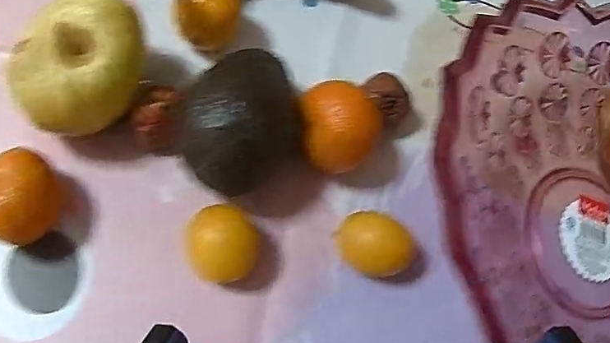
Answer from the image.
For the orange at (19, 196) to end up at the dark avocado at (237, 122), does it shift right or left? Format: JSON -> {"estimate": "right"}
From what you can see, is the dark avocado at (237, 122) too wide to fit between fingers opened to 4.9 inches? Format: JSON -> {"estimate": false}
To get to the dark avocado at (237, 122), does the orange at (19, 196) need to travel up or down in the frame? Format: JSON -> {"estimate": "up"}
